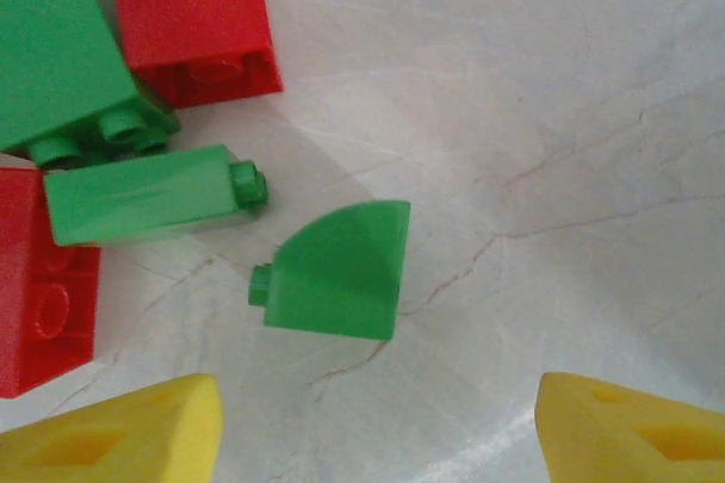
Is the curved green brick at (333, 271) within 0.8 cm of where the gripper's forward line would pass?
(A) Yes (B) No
B
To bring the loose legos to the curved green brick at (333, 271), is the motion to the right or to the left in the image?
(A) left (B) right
B
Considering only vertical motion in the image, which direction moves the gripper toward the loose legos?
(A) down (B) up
B
